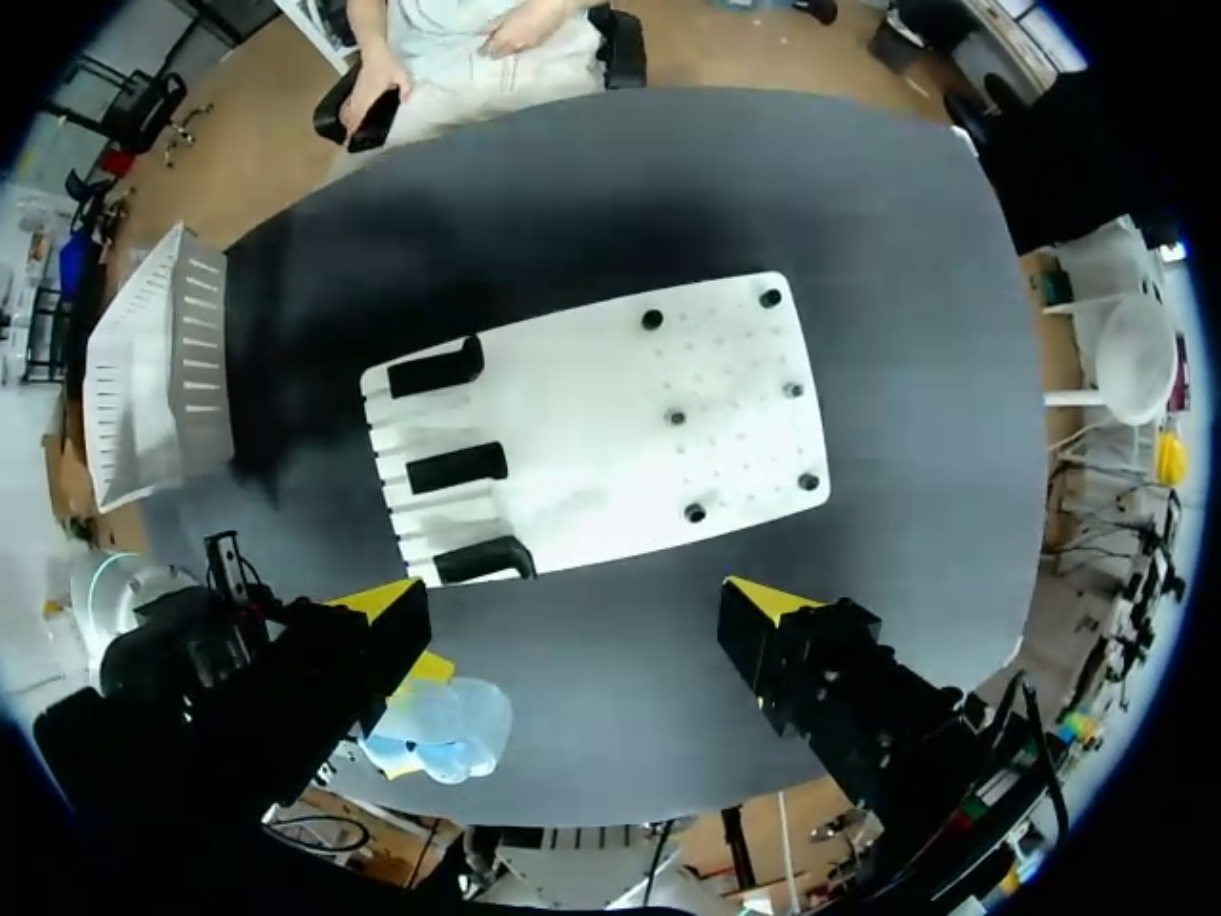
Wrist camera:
Is the breadth of the white board at (628,420) smaller than 30 cm? Write 1 for yes and 0 for no.

1

So how far away from us is the case at (441,729) in this picture?

8.4 cm.

